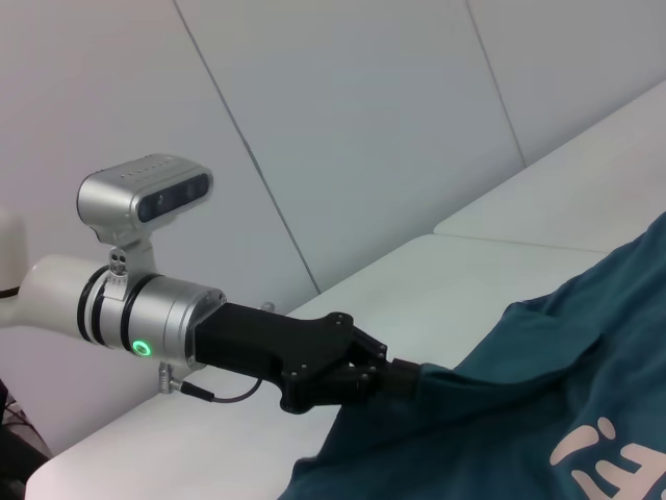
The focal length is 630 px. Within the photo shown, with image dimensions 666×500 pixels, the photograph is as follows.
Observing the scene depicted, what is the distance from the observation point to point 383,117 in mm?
900

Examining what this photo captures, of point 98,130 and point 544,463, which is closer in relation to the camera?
point 544,463

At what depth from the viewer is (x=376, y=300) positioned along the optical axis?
29.87 inches

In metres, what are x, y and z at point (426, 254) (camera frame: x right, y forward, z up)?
(0.114, 0.826, -0.002)

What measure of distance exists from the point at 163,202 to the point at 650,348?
34.6cm

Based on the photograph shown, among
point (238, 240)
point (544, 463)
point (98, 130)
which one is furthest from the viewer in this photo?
point (238, 240)

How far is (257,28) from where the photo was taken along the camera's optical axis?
31.87 inches

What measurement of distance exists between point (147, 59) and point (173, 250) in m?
0.24

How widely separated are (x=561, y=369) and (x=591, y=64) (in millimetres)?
734

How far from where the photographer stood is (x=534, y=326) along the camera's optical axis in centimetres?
49.2

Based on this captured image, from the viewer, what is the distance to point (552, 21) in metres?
0.97

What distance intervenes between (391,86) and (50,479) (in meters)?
0.65

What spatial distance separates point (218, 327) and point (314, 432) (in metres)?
0.17

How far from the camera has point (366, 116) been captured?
0.89 m

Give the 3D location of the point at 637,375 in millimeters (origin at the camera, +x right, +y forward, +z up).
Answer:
(194, 415, -80)

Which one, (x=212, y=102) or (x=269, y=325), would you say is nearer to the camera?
(x=269, y=325)

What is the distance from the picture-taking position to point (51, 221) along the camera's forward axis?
2.485 feet

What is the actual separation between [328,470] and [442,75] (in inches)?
25.00

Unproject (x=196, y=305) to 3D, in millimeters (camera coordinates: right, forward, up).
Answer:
(-97, 429, -36)

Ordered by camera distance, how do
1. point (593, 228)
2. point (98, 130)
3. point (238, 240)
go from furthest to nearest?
point (238, 240) → point (98, 130) → point (593, 228)

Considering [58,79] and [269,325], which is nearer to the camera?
[269,325]

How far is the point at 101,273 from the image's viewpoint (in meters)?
0.45

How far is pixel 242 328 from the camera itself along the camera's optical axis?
426 mm
